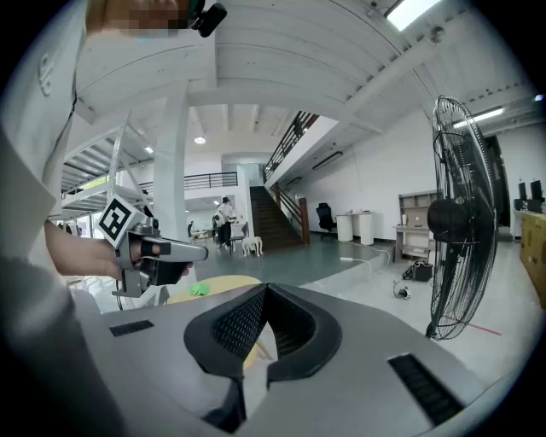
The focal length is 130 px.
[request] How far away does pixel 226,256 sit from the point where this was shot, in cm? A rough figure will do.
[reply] Around 305cm.
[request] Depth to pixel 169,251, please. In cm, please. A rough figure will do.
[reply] The camera is 17cm from pixel 169,251.
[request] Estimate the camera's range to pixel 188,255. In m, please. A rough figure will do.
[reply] Estimated at 0.18m.
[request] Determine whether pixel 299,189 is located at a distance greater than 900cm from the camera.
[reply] nope
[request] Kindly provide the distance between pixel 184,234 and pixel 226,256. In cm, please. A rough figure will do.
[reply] 210cm
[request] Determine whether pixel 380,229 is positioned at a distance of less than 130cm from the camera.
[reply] nope
